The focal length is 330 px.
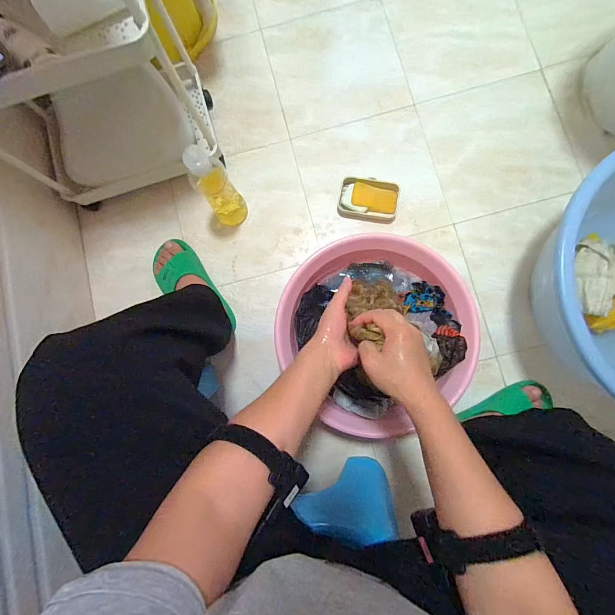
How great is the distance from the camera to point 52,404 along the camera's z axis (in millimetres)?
304

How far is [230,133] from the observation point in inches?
30.97

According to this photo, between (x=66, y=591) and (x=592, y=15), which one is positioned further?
(x=592, y=15)

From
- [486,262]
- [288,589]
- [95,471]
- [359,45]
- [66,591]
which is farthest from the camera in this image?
[359,45]

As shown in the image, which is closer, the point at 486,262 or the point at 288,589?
the point at 288,589

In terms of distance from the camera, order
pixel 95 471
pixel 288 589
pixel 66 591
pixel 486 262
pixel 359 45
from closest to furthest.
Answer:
pixel 66 591
pixel 288 589
pixel 95 471
pixel 486 262
pixel 359 45

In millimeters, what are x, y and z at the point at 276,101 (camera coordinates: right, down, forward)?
(-74, -499, 795)

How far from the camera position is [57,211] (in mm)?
700

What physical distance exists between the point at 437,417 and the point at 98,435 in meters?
0.355

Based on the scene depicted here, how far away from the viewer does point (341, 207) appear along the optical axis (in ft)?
2.449

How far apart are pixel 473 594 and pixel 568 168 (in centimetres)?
83.3

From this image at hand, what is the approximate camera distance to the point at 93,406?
13.36 inches

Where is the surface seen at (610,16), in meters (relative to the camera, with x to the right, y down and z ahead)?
(0.679, -0.653, 0.738)

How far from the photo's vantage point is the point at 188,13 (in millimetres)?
762

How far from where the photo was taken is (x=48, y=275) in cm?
65.7

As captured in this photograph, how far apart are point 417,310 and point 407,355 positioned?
28.2 cm

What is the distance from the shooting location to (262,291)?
74.7 cm

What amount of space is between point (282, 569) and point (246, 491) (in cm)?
6.9

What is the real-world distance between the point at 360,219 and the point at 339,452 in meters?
0.507

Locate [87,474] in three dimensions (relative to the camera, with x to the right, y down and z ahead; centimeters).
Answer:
(-21.8, 16.6, 32.7)

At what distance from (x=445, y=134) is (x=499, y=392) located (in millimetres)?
580

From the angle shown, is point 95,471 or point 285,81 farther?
point 285,81

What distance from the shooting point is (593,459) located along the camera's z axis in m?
0.456
